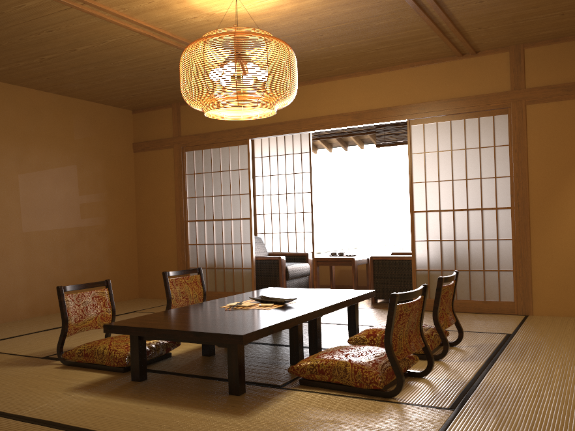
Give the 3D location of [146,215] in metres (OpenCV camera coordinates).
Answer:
(-1.86, 0.00, 7.56)

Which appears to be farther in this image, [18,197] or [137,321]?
[18,197]

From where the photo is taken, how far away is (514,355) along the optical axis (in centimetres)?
383

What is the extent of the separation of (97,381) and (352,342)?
169 centimetres

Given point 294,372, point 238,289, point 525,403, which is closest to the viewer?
point 525,403

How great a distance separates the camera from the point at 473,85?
18.4 ft

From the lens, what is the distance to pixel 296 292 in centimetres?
472

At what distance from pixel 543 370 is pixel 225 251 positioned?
7013 mm

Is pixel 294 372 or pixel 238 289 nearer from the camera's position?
pixel 294 372

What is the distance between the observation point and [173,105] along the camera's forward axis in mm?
7331

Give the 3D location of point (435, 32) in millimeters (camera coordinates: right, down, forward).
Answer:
(1252, -1551, 4963)

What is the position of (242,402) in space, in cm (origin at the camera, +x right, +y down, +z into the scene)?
(-24, 97, 299)

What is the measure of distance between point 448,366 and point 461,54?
3239 millimetres

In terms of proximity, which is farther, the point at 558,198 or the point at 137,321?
the point at 558,198

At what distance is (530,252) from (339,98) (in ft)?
8.16

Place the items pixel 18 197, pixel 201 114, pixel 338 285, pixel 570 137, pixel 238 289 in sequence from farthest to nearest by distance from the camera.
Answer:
pixel 238 289 → pixel 338 285 → pixel 201 114 → pixel 18 197 → pixel 570 137

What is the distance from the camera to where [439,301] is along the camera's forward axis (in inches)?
147

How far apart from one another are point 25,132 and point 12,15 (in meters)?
2.27

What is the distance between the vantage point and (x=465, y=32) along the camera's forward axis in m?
4.98

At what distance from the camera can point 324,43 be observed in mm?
5138

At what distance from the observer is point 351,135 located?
8064mm

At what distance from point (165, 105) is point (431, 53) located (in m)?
3.46

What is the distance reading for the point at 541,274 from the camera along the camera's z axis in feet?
17.4
